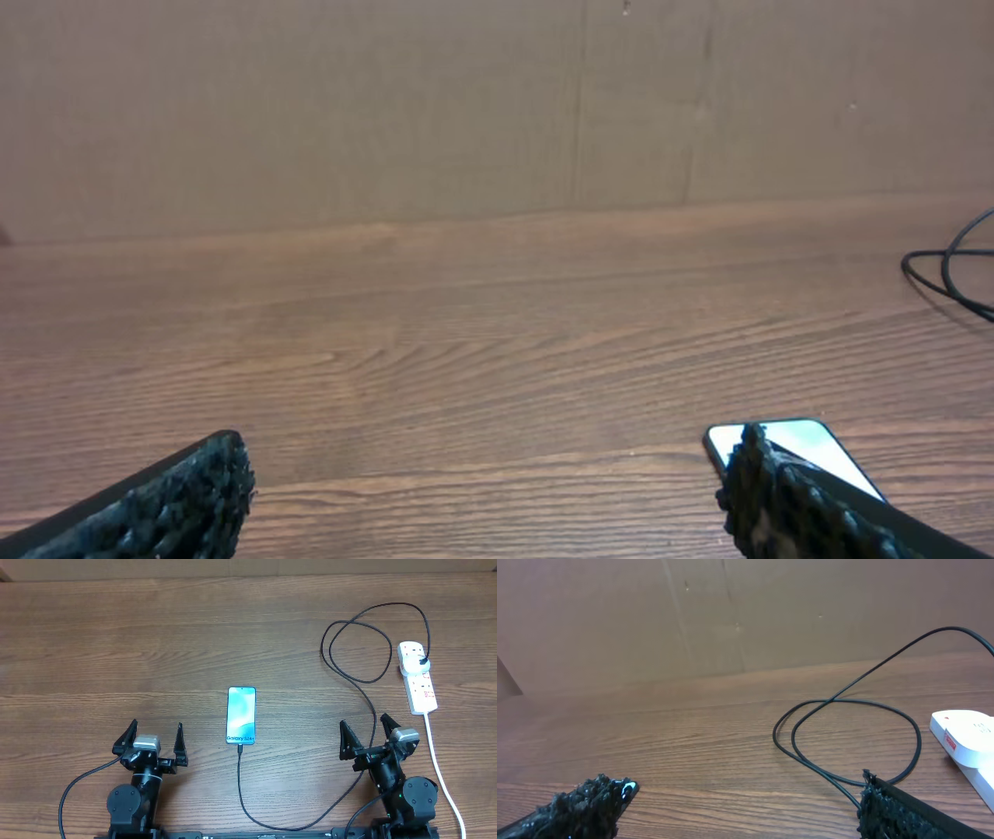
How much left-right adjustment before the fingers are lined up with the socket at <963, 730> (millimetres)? 233 mm to the right
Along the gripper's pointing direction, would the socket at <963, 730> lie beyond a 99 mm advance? yes
